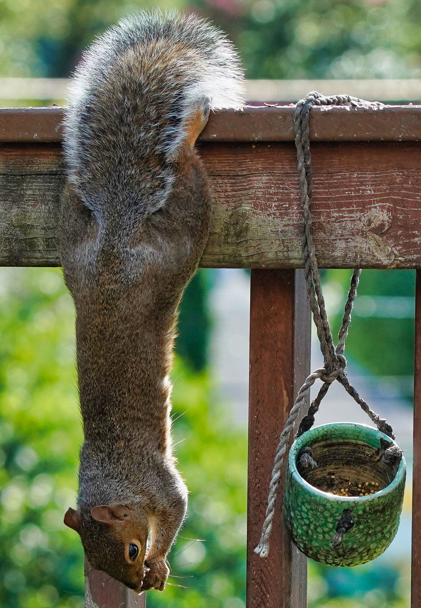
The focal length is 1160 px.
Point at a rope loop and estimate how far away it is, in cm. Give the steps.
Location: (316, 309)
Edge pixels: (265, 554), (327, 98)
Apparent span = √((327 − 265)² + (554 − 98)²) = 460 px
Physical span ≈ 29.6 cm
Depth = focal length × physical span ÷ apparent span = 1160 × 29.6 ÷ 460 = 74.6 cm
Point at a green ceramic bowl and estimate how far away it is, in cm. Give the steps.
Location: (339, 476)
Edge pixels: (342, 565), (344, 422)
Apparent span = √((344 − 342)² + (565 − 422)²) = 143 px
Physical span ≈ 9.2 cm
Depth = focal length × physical span ÷ apparent span = 1160 × 9.2 ÷ 143 = 74.6 cm
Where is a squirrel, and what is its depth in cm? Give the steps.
Location: (136, 271)
Edge pixels: (119, 577), (157, 11)
Apparent span = √((157 − 119)² + (577 − 11)²) = 567 px
Physical span ≈ 40.1 cm
Depth = focal length × physical span ÷ apparent span = 1160 × 40.1 ÷ 567 = 82.0 cm
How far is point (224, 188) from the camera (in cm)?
77.1
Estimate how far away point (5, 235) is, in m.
0.80
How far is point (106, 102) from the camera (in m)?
0.83
